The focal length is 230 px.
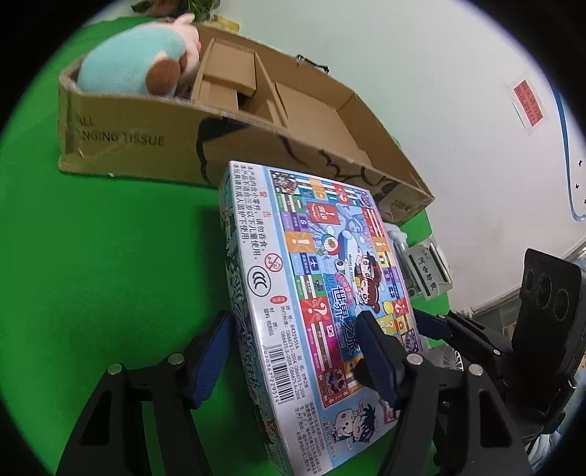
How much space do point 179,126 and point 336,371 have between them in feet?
0.56

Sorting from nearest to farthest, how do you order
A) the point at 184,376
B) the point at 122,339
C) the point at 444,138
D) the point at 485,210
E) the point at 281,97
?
the point at 184,376 → the point at 122,339 → the point at 281,97 → the point at 444,138 → the point at 485,210

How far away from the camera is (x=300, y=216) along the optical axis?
13.2 centimetres

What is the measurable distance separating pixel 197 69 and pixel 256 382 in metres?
0.24

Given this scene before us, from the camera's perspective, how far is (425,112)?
0.74m

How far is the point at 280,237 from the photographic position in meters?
0.12

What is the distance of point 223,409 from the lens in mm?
105

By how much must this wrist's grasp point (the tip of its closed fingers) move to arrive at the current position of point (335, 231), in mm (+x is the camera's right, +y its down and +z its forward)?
(27, -48, 12)

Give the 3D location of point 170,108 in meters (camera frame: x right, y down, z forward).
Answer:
(-0.073, -0.084, 0.098)

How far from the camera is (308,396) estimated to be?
0.302 feet

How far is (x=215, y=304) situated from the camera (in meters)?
0.14

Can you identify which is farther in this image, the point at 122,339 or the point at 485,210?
the point at 485,210

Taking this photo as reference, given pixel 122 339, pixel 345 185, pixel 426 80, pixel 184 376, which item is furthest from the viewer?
pixel 426 80

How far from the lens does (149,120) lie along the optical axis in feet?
0.32

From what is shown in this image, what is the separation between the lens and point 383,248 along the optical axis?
0.16 m

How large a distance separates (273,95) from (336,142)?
204 millimetres

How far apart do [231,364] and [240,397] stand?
2.3 cm

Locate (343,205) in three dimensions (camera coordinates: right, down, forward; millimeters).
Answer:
(36, -33, 158)

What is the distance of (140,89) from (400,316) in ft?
0.79

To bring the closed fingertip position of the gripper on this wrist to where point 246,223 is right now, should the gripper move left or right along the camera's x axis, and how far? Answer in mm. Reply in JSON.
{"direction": "left", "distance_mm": 24}

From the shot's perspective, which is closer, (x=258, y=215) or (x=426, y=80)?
(x=258, y=215)

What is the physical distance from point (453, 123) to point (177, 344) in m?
1.20

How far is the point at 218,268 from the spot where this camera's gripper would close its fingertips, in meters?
0.06

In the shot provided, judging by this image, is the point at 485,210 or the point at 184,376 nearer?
the point at 184,376

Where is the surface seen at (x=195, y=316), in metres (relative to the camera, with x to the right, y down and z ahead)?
(-0.061, 0.040, 0.125)

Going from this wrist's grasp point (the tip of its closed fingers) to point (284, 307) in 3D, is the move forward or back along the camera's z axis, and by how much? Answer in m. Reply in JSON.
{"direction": "back", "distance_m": 0.027}

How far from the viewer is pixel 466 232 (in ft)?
3.59
